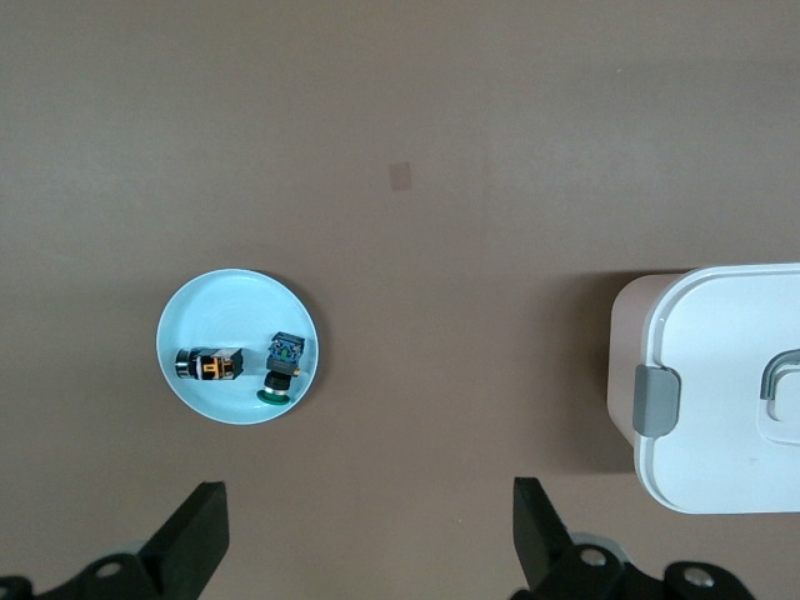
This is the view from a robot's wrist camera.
Q: Advance the TCP 800 millimeters along its approach direction: would it remain short of the blue plate located at (238,300)?
A: no
Q: Say whether the blue plate located at (238,300) is left of the gripper.
A: yes
Q: Work out how far left or right the teal-topped switch located at (283,366) is from the claw.
A: Close to 127 millimeters left.
Q: How far from the camera would you say the orange switch located at (208,366) is?
A: Approximately 539 millimeters.
Q: If the gripper were to line up with the orange switch located at (208,366), would it shift left or right?
A: Pretty sure it's left.
